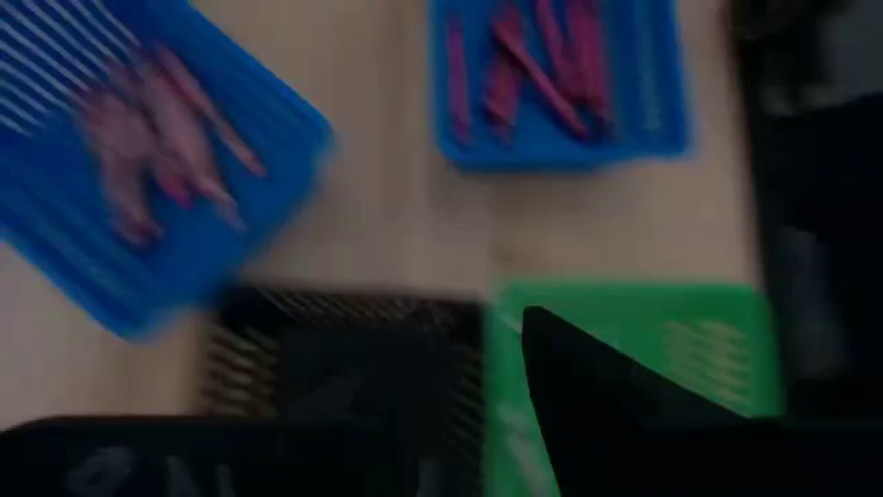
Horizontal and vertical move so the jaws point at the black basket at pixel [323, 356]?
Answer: I'd say 6.9 centimeters to the left and 6.7 centimeters down.
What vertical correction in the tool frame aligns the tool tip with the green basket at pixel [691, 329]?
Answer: The up/down offset of the green basket at pixel [691, 329] from the tool axis, in gripper coordinates, is 5.2 centimeters down.
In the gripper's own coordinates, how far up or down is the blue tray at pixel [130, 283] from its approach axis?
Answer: The TCP, moving up or down in gripper coordinates to center on the blue tray at pixel [130, 283], needs to go 2.3 centimeters down.
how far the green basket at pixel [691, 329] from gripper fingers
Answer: About 15.2 centimeters straight-line.
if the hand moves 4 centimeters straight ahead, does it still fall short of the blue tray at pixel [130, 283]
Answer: Yes
